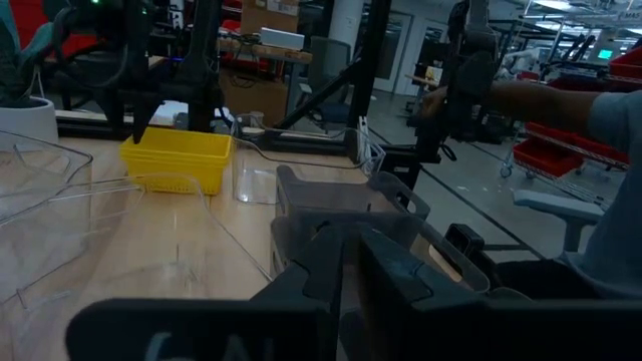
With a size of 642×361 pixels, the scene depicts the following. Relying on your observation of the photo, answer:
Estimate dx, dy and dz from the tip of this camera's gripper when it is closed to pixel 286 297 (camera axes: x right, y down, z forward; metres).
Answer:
(-0.017, 0.002, -0.049)

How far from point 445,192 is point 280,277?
2977 mm

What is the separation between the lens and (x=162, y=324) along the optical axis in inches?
1.37

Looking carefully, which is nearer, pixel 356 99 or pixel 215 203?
pixel 215 203

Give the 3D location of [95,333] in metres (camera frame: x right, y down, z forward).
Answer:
(-0.025, 0.016, 0.035)

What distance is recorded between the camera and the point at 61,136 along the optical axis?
0.68 meters

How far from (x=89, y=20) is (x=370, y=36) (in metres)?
0.52

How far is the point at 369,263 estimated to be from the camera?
0.09m

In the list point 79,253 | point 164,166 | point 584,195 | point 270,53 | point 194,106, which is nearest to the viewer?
point 79,253

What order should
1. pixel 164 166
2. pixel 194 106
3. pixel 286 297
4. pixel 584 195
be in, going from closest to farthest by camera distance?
pixel 286 297 < pixel 164 166 < pixel 194 106 < pixel 584 195

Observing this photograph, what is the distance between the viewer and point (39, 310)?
29.4 cm

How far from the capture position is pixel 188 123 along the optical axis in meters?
0.70

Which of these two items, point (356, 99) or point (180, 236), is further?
point (356, 99)

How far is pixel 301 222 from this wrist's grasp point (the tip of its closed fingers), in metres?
0.26

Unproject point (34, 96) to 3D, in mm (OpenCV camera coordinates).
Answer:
(-524, -157, 584)

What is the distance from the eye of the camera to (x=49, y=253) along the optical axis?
0.35 m

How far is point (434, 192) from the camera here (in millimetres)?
2796

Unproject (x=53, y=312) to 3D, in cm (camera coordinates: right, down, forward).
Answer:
(-25.0, 12.0, 29.8)

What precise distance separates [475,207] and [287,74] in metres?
1.85

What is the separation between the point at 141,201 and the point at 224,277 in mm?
210

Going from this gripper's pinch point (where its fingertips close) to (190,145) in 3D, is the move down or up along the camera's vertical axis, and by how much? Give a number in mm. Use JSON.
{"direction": "up", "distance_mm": 87}

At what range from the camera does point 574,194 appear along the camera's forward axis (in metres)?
3.12

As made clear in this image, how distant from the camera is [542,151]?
122.91 inches

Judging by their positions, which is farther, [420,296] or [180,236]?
[180,236]

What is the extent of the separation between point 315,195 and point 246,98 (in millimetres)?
2014

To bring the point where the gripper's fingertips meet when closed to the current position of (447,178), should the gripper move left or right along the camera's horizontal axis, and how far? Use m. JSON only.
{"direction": "right", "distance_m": 1.186}

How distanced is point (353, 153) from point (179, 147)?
1.313ft
